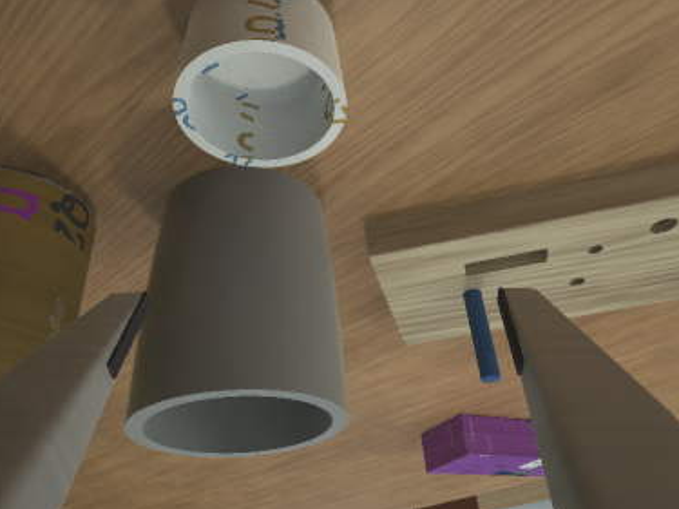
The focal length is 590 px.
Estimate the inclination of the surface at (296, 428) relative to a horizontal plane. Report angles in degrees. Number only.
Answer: 90
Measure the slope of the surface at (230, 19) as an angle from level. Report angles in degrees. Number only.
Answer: 87
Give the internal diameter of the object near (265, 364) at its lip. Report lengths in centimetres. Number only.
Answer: 5.7
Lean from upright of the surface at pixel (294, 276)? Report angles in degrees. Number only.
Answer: 2
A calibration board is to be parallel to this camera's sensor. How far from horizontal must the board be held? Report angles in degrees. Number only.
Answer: 58
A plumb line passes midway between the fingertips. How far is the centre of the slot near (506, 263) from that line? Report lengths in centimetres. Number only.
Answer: 12.0
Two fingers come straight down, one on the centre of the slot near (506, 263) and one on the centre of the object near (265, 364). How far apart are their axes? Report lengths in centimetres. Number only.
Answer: 10.6
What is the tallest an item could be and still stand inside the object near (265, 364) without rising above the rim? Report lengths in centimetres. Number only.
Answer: 7.7
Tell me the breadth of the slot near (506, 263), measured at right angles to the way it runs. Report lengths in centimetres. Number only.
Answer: 1.1
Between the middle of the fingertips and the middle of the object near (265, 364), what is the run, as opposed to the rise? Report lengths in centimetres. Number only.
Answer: 7.6
